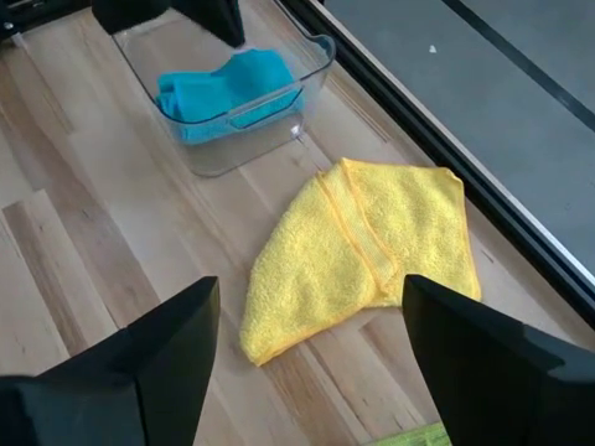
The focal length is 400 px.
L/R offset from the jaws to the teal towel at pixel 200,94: left: 92 mm
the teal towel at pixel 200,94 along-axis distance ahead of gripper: 332 mm
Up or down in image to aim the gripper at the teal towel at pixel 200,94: up
